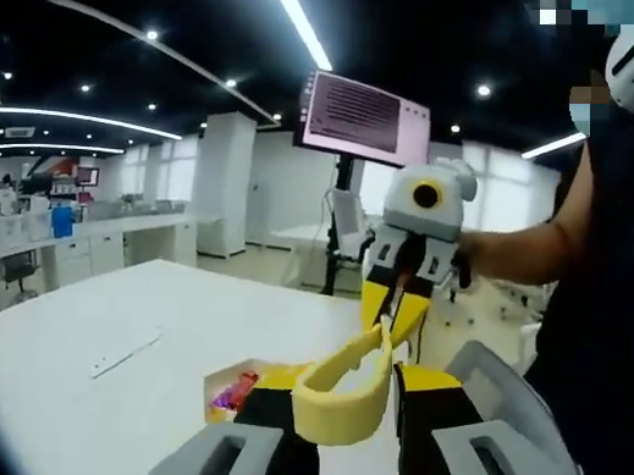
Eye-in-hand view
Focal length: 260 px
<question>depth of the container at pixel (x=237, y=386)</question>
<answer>0.376m</answer>
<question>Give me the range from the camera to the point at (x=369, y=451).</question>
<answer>0.269m</answer>
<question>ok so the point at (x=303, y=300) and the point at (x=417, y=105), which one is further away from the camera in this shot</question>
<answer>the point at (x=417, y=105)</answer>
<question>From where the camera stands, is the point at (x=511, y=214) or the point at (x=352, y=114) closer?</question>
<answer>the point at (x=352, y=114)</answer>
